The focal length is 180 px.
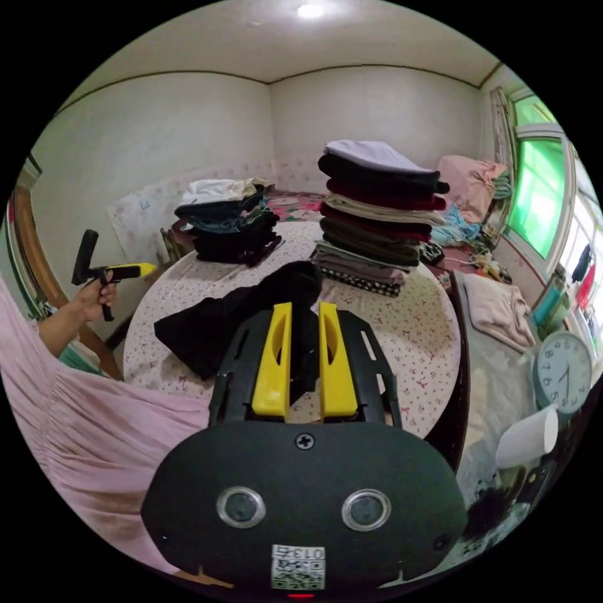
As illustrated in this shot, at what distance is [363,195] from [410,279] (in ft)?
1.331

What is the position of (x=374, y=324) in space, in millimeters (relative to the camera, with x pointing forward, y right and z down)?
(489, 209, 53)

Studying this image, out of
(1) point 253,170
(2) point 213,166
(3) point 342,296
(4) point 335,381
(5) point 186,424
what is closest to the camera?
(4) point 335,381

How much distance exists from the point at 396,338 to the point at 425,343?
95 mm

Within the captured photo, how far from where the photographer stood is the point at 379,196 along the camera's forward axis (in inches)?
15.60

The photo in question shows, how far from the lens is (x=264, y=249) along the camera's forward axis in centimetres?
76.3

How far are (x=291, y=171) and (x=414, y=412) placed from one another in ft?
10.812

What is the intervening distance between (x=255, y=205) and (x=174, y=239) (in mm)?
1282

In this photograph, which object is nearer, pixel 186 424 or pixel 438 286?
pixel 186 424

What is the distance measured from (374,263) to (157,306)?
2.823 feet

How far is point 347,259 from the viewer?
58.0cm

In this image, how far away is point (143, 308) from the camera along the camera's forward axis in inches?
22.80

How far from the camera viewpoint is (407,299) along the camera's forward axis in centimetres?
55.5

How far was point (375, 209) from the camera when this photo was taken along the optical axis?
1.401ft

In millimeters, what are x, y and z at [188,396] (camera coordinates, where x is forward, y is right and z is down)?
(348, -280, 220)

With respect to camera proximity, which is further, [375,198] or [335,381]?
[375,198]

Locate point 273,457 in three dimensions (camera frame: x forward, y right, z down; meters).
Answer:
(0.041, -0.009, 0.045)

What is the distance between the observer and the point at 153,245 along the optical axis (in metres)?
1.526

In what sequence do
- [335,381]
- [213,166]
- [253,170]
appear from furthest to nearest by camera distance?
[253,170] > [213,166] > [335,381]

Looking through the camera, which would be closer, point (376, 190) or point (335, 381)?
point (335, 381)

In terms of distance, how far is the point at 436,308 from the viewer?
522 millimetres

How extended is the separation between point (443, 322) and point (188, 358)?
764mm

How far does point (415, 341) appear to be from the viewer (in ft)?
1.431
